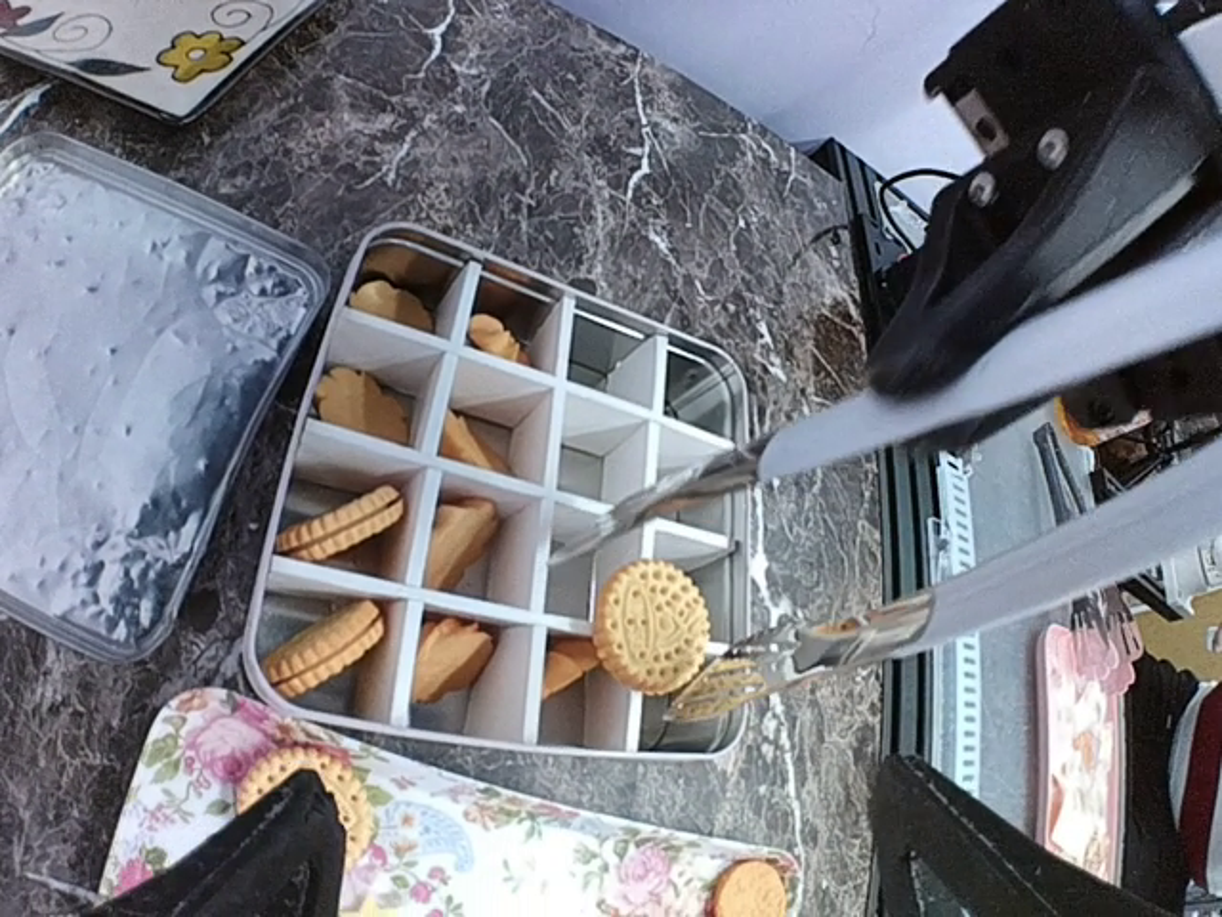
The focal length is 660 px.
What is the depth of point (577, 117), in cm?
40.0
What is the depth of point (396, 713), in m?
0.182
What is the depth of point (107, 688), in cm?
17.6
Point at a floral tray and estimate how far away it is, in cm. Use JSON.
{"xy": [464, 849], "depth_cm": 21.7}
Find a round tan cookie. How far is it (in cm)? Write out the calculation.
Location: (652, 621)
Edge pixels: (652, 562), (652, 692)
Size in pixels = 692 - 562 = 130 px
Physical size ≈ 4.6 cm
Distance = focal length · physical size / size in pixels = 660 · 4.6 / 130 = 23.4 cm
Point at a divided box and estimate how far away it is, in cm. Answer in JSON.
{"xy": [596, 362], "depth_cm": 30.4}
